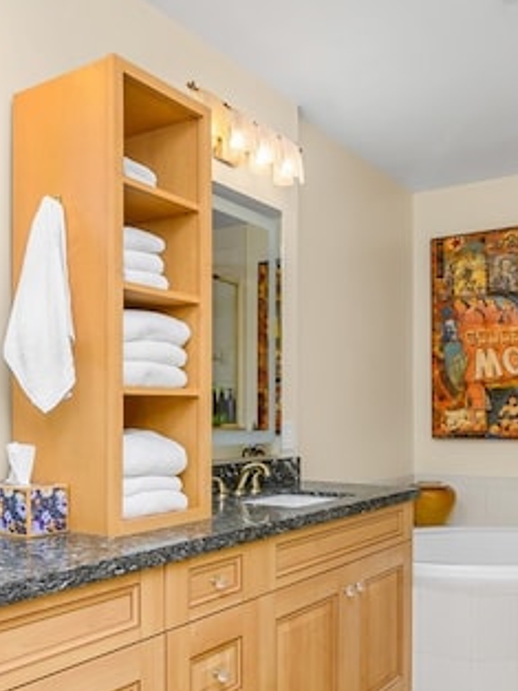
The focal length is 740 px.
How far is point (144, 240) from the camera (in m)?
1.925
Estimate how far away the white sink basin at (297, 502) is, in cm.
260.7
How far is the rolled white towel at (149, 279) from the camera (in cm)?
192.4
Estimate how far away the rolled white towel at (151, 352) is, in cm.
190.6
